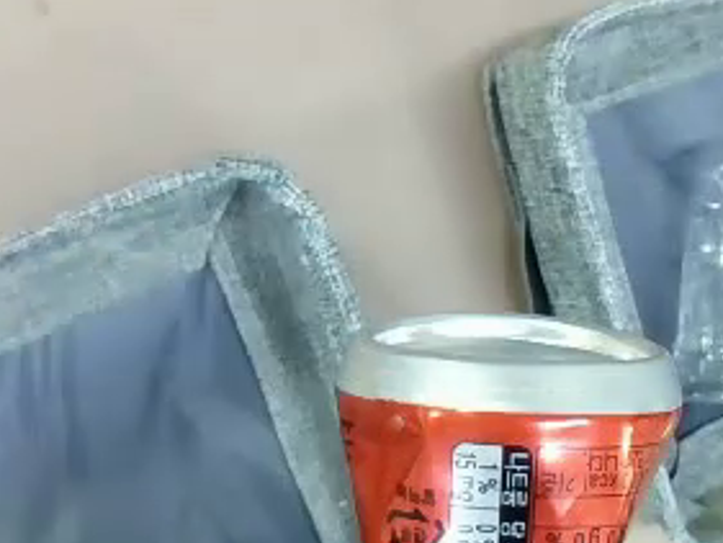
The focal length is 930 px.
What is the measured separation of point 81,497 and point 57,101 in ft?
0.539

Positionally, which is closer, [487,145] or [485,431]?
[485,431]

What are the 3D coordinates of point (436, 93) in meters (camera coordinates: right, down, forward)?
(0.030, -0.074, 0.384)

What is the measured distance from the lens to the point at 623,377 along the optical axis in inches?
4.29

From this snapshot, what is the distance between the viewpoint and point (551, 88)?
344mm

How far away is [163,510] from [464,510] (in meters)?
0.287

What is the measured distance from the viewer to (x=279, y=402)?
37.3cm

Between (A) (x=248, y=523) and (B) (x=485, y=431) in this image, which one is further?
(A) (x=248, y=523)

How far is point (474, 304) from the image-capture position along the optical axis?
385 millimetres

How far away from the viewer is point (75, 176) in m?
0.376

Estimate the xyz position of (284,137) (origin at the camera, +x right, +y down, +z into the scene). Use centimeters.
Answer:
(-3.2, -5.5, 38.1)

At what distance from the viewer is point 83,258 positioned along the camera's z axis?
0.372m

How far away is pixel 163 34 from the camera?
378 mm

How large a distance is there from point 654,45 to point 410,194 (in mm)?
119

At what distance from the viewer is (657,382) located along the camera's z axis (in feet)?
0.364

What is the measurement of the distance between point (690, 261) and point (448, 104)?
12.1 cm

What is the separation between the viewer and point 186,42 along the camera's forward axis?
37.9cm

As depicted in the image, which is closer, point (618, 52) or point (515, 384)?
point (515, 384)

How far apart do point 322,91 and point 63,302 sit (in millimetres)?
136

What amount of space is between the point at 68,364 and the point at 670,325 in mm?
251

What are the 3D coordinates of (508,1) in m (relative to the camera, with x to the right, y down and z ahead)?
(0.060, -0.116, 0.386)
